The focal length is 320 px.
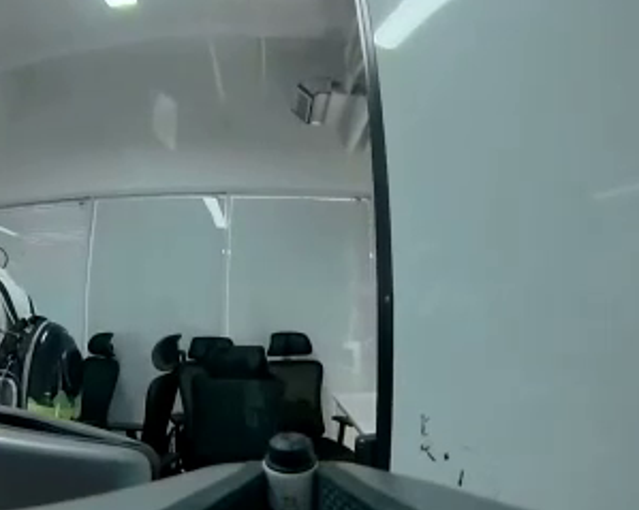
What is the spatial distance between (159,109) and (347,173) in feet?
5.689

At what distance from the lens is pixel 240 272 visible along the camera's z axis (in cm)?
244.4

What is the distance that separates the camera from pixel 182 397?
1592mm

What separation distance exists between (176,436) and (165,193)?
1871 millimetres

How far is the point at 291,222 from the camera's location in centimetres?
258.2

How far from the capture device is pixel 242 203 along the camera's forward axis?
2.564 metres

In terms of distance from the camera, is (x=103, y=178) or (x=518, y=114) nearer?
(x=518, y=114)

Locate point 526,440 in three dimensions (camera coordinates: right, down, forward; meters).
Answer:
(0.094, 0.078, 0.116)

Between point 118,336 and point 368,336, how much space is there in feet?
6.519

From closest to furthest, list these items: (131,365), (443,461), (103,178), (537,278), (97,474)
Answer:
(97,474), (537,278), (443,461), (131,365), (103,178)

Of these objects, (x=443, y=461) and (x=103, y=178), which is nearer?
(x=443, y=461)

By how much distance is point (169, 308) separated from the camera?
230.7 cm

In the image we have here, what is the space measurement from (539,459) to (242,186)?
2.656 meters

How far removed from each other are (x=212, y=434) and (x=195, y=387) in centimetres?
27.8

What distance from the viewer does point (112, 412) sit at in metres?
2.017

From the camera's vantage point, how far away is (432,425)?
177 millimetres

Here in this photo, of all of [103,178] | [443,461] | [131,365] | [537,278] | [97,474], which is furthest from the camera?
[103,178]

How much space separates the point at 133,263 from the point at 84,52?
2120 millimetres

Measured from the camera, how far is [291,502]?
0.084 m

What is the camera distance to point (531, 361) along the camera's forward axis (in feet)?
0.407

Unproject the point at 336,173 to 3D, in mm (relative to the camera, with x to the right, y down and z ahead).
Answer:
(145, -677, 2714)

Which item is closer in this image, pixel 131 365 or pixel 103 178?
pixel 131 365

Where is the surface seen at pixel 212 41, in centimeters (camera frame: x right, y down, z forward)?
(-88.9, -191.9, 258.2)
